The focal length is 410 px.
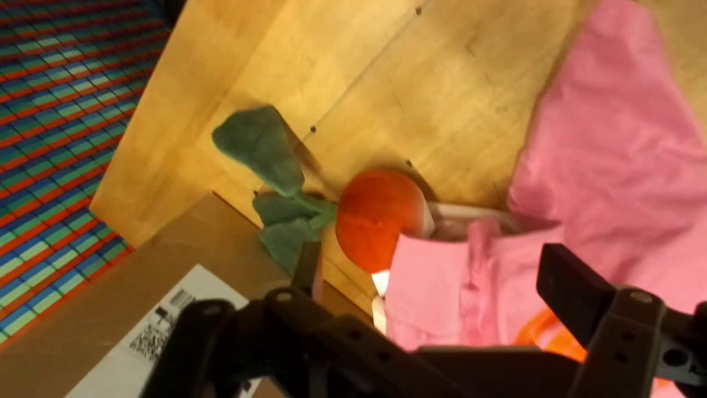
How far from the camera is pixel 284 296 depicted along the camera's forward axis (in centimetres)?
11.5

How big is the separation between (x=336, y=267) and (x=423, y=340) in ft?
0.458

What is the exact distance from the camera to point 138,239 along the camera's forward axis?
511mm

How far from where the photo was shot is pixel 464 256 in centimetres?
28.4

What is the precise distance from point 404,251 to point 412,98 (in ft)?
0.382

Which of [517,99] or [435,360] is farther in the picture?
[517,99]

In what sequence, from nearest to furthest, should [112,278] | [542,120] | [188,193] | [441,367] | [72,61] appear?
[441,367], [542,120], [112,278], [188,193], [72,61]

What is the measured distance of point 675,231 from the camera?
0.281 m

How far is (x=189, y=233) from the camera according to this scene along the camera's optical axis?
1.225 feet

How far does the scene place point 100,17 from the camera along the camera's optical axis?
1024 millimetres

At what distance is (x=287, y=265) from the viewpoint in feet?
1.356

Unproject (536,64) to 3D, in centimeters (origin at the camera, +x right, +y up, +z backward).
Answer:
(12.1, 9.2, -27.1)

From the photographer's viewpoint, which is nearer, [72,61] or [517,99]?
[517,99]

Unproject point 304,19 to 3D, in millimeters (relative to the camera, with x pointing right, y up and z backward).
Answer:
(-38, 138, -306)

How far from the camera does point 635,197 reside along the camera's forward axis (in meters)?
0.282

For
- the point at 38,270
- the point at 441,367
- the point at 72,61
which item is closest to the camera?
the point at 441,367

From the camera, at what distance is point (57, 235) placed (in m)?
0.704

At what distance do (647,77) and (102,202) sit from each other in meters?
0.551

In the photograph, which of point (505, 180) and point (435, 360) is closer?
point (435, 360)

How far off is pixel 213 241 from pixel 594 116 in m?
0.328

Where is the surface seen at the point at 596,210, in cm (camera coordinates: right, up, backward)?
(17.6, -0.7, -29.6)

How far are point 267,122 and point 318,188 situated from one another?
0.267 ft

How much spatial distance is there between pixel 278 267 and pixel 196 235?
8.6 centimetres
